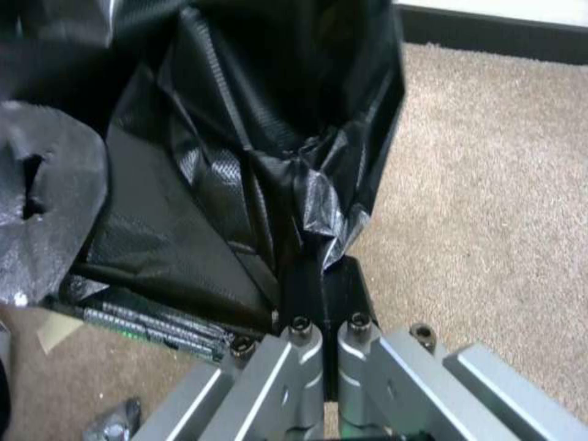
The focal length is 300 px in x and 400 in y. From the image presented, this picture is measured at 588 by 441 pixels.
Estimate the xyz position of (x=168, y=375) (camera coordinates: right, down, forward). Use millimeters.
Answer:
(-143, 131, 339)

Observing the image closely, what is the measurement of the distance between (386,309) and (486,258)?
6.46 inches

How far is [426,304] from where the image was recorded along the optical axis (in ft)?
1.27

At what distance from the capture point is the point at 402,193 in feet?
1.46

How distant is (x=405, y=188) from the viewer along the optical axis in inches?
17.68

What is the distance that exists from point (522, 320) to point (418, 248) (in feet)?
0.48

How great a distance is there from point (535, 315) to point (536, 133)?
25.1 centimetres

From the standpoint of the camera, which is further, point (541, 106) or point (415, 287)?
point (541, 106)

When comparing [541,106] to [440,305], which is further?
[541,106]

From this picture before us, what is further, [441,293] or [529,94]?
[529,94]

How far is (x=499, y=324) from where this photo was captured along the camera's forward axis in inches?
15.07

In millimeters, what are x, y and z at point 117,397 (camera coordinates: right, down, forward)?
(-193, 143, 325)

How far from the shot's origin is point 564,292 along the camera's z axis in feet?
1.31

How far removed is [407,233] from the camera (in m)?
0.42

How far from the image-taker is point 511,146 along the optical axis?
19.20 inches

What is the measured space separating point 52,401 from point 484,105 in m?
0.70

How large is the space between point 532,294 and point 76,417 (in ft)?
1.87

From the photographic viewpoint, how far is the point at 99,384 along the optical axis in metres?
0.33

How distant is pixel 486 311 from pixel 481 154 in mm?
201

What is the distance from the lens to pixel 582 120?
0.51m

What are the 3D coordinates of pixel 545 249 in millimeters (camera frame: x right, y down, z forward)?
(364, 28, 423)
